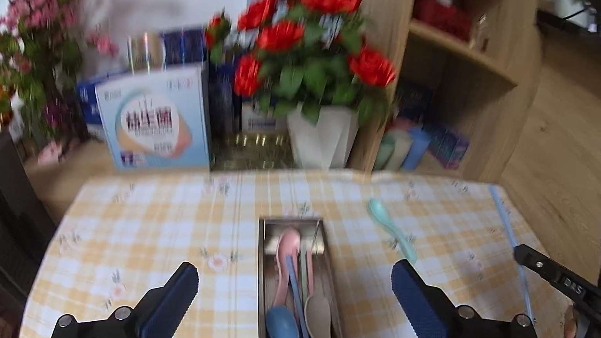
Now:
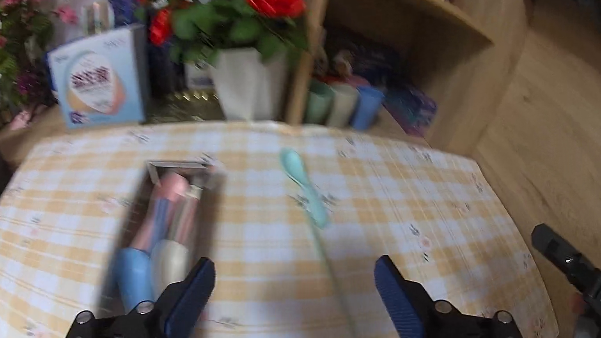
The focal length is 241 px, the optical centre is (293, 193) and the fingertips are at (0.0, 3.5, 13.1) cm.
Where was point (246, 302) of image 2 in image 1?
[378, 331]
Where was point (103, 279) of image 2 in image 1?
out of view
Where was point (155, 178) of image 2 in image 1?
[264, 234]
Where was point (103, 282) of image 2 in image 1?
out of view
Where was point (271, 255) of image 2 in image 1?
[385, 291]
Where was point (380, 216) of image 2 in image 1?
[447, 248]
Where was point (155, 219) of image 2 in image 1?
[289, 276]
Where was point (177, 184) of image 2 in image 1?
[295, 240]
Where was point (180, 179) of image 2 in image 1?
[296, 235]
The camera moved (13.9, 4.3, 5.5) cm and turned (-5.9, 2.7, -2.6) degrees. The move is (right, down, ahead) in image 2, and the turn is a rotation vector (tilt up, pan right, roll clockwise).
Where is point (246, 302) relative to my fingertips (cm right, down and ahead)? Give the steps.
In image 1: (378, 331)
Lens distortion: too large to triangulate
Depth by eye ~ 23.2 cm
Right of the camera ~ -4.9 cm
Down from the camera ~ 11.5 cm
Offset = (right, down, depth) - fingertips = (-4.9, 11.5, 23.2) - (0.0, 3.5, 13.1) = (-4.9, 8.0, 10.1) cm
Between the fingers? no
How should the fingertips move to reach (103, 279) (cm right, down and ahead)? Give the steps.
In image 1: out of view, so can't triangulate
Depth by eye ~ 17.3 cm
Right of the camera ~ -18.9 cm
Down from the camera ~ 8.6 cm
Offset = (right, down, depth) - fingertips = (-18.9, 8.6, 17.3) - (0.0, 3.5, 13.1) = (-18.9, 5.1, 4.2) cm
Between the fingers? no
